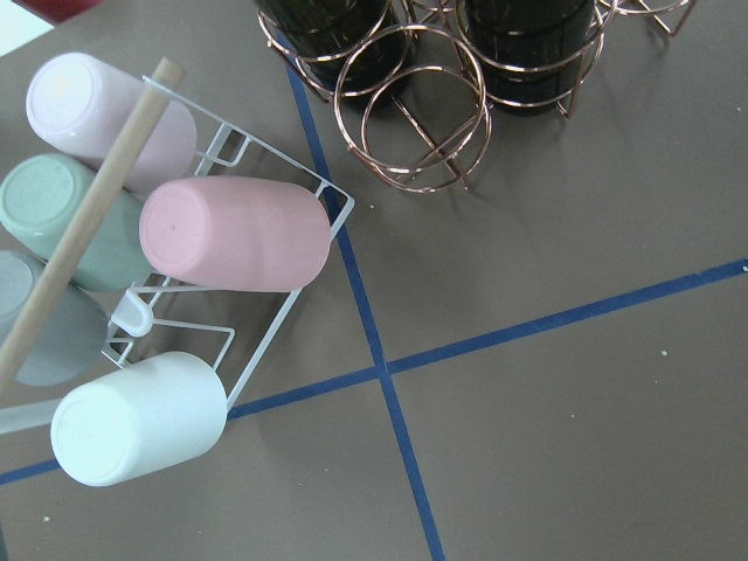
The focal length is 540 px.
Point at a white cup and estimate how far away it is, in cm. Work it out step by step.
Location: (152, 415)
Edges: (121, 370), (156, 469)
Size in pixels = sqrt((156 - 121)^2 + (469 - 370)^2) = 105 px
Real size ≈ 6.1 cm
Depth = focal length * real size / size in pixels = 540 * 6.1 / 105 = 31.4 cm
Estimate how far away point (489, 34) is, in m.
0.299
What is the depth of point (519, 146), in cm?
40.3
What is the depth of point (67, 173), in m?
0.321
